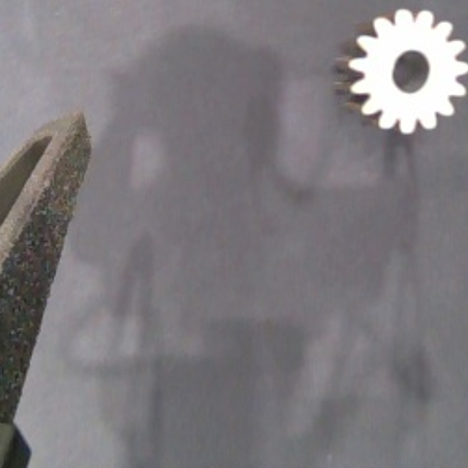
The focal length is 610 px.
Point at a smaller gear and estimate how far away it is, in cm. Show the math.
Position in the image: (411, 41)
Edge pixels: (378, 116), (440, 23)
Span in pixels = √((440 − 378)² + (116 − 23)²) = 112 px
Physical span ≈ 4.1 cm
Distance from the camera = focal length × physical span ÷ span in pixels = 610 × 4.1 ÷ 112 = 22.3 cm
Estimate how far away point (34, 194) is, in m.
0.099
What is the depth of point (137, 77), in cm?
21.5
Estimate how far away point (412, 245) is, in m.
0.241
